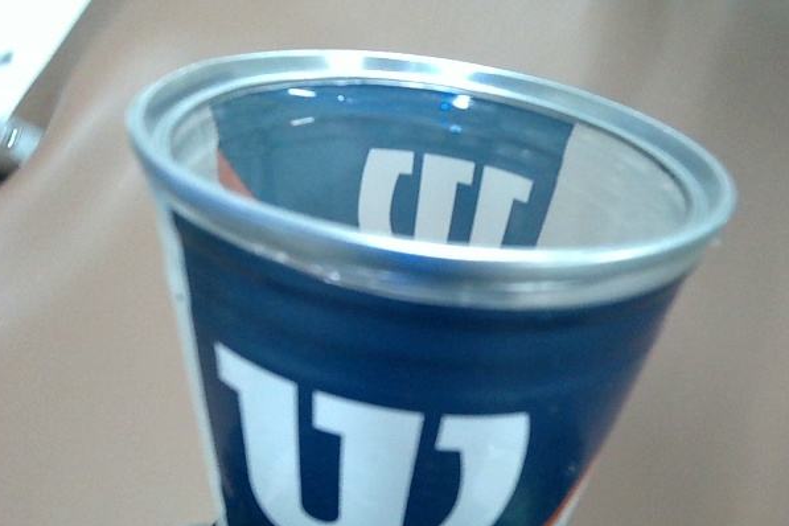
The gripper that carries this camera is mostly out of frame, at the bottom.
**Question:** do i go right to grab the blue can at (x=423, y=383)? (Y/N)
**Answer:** Y.

